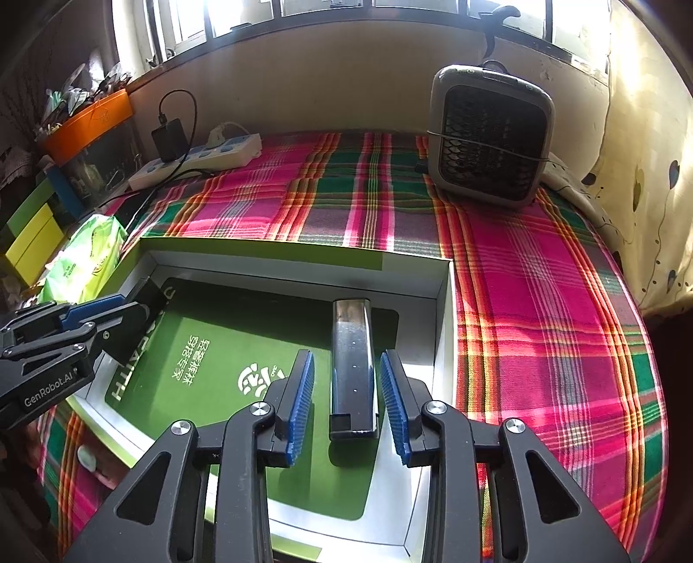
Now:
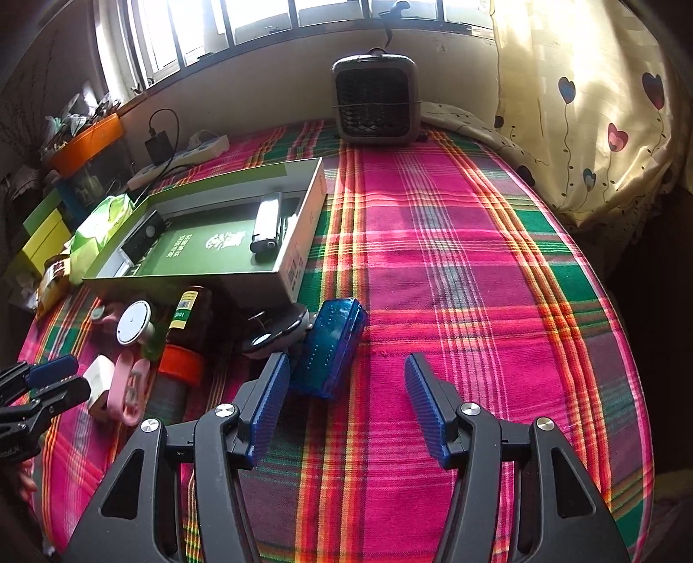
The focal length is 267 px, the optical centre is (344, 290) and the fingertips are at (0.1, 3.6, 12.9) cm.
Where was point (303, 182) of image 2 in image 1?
[409, 286]
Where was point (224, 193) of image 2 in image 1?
[266, 266]
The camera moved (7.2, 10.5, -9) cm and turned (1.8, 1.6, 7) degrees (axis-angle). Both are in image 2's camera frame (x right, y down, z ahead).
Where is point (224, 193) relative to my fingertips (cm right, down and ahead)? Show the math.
Match in image 1: (266, 266)
Lens distortion: too large to triangulate
Depth by eye ~ 25.9 cm
Right of the camera ~ -13.2 cm
Down from the camera ~ -10.7 cm
Offset = (right, down, depth) - fingertips = (-13.2, -10.7, 25.9) - (0.1, 3.6, 12.9) = (-13.3, -14.3, 13.0) cm
Is that point where the fingertips would close? no
